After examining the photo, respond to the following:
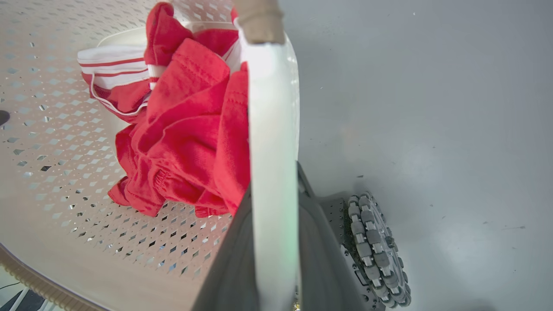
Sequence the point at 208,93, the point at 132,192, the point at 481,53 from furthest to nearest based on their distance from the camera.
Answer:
the point at 481,53, the point at 132,192, the point at 208,93

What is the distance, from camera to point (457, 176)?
1.291 ft

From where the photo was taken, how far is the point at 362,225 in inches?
13.88

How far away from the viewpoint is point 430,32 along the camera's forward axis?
33.3 centimetres

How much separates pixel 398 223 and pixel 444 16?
1.312ft

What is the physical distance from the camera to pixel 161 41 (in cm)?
16.5

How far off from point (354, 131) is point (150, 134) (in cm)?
36.7

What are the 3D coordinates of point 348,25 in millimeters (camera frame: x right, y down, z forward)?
(129, -223, 364)

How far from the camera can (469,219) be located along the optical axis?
1.365 ft

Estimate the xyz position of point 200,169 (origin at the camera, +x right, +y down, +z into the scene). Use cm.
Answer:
(-5.2, 1.2, 15.1)

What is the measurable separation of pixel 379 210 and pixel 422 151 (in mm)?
143

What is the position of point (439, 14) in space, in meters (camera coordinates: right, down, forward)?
(0.265, -0.222, 0.322)

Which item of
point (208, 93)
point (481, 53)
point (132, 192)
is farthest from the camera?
point (481, 53)

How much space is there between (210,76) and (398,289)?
38.3cm

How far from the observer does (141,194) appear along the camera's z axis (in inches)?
8.00

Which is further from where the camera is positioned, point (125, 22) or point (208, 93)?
point (125, 22)

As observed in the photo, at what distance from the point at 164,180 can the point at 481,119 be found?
49.1 centimetres

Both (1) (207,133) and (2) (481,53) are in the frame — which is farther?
(2) (481,53)

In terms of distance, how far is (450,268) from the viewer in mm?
467

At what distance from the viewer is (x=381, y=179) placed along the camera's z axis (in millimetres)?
438

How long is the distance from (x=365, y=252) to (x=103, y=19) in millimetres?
455

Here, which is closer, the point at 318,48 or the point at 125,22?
the point at 125,22

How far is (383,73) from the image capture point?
0.375m
